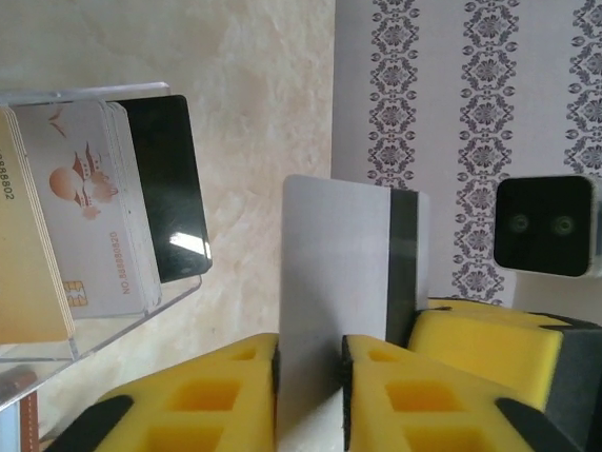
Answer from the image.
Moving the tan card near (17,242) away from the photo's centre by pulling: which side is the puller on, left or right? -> left
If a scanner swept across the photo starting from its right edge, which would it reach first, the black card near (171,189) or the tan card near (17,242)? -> the black card
